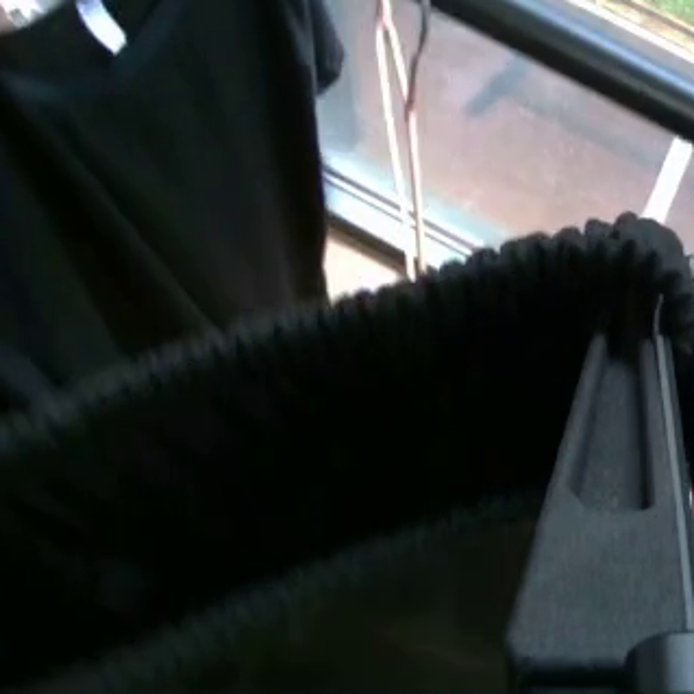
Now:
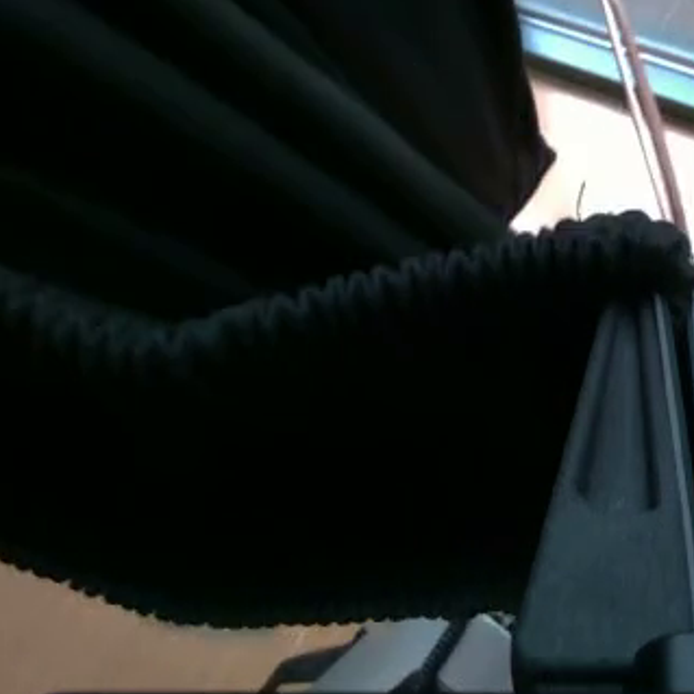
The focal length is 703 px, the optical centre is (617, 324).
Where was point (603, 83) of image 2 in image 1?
[389, 249]
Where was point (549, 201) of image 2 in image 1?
hidden
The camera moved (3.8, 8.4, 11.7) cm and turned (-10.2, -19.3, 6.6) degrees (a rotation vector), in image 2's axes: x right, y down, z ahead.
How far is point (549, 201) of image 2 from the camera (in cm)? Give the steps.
Same point in image 1: hidden, so can't triangulate
Estimated depth ~ 135.1 cm
